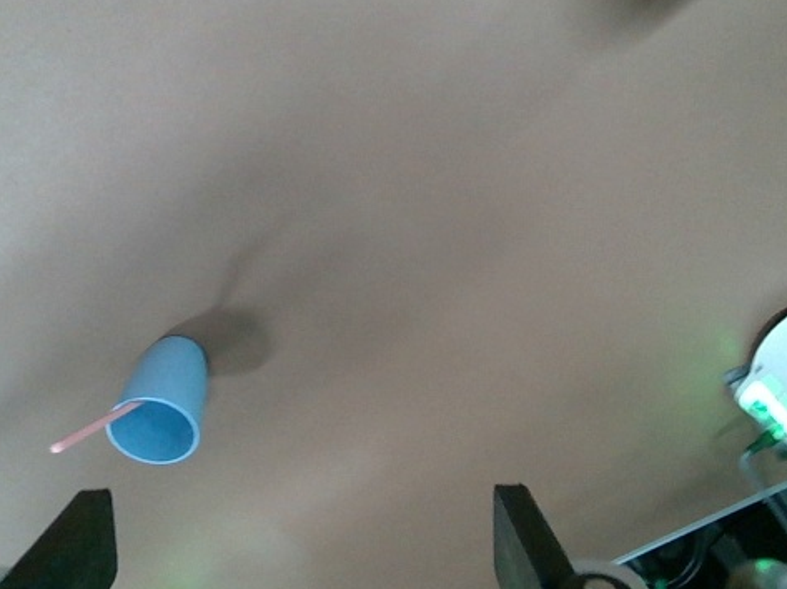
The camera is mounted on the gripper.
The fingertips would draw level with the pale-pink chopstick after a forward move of 12.9 in.
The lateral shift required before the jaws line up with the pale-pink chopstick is 7.2 in left.
